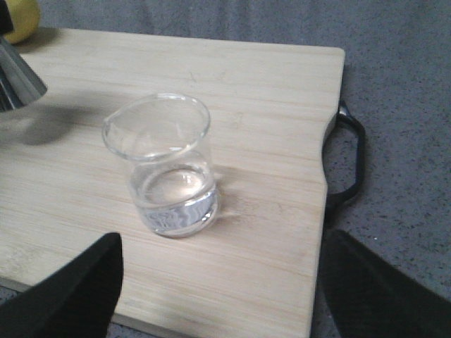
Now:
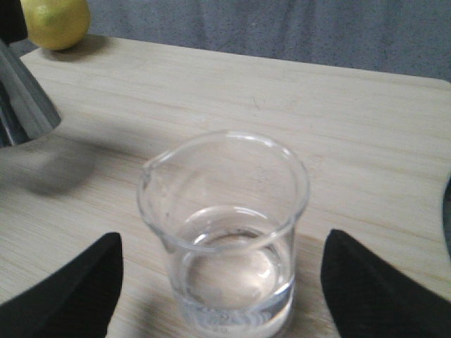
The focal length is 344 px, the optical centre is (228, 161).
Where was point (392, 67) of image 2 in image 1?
[306, 40]
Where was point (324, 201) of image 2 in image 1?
[242, 143]
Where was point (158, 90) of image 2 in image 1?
[110, 73]
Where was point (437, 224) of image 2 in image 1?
[317, 150]
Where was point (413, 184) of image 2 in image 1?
[305, 125]
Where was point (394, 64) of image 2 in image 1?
[307, 37]
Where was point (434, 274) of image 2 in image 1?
[310, 179]
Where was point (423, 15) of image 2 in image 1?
out of view
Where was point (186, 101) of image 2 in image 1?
[135, 80]
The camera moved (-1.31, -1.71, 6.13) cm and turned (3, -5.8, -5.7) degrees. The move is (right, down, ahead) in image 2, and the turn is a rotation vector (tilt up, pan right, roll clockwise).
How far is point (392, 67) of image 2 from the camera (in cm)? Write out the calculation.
In image 1: (306, 40)
Lens distortion: small
With the camera's turn undone = (306, 40) rotated by (-3, 5.8, 5.7) degrees = (353, 67)
Parallax in x = 353 - 392 = -39 px
Pixels from centre = 353 - 228 = 125 px
Depth = (focal length * move right - pixels from centre * move ahead) / parallax = (344 * (-1.31) - 125 * 6.13) / (-39) = (-450.64 - 766.25) / (-39) = -1216.89 / (-39) = 31.2 cm
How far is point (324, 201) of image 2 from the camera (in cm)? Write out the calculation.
In image 1: (242, 143)
Lens distortion: small
With the camera's turn undone = (242, 143) rotated by (-3, 5.8, 5.7) degrees = (278, 164)
Parallax in x = 278 - 324 = -46 px
Pixels from centre = 278 - 228 = 50 px
Depth = (focal length * move right - pixels from centre * move ahead) / parallax = (344 * (-1.31) - 50 * 6.13) / (-46) = (-450.64 - 306.5) / (-46) = -757.14 / (-46) = 16.5 cm
